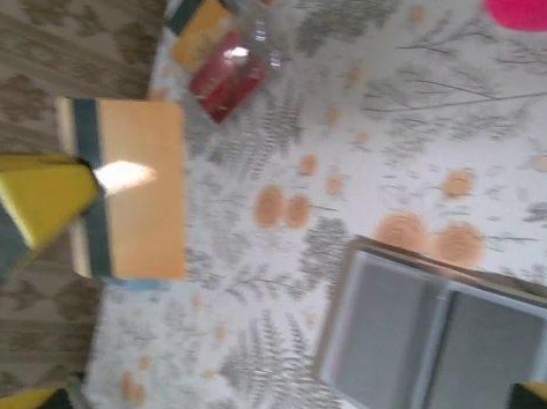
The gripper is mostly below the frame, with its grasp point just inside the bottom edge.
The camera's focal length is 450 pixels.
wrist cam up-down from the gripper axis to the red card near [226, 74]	28 mm up
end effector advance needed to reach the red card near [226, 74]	398 mm
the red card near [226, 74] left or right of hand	Left
